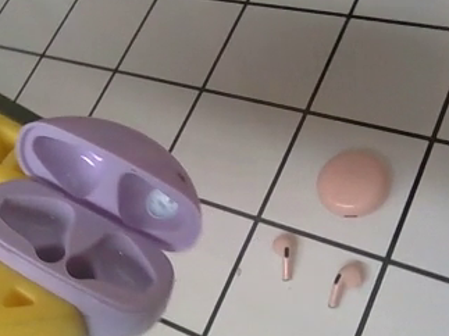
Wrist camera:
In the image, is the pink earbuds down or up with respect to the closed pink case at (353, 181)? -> down
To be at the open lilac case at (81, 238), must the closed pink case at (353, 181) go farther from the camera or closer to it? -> closer
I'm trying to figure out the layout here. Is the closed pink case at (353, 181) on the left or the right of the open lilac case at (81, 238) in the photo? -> right
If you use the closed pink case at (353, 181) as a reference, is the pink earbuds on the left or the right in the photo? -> left
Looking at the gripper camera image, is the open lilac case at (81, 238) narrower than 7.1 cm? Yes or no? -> yes
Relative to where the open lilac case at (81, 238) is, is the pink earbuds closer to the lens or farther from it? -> farther
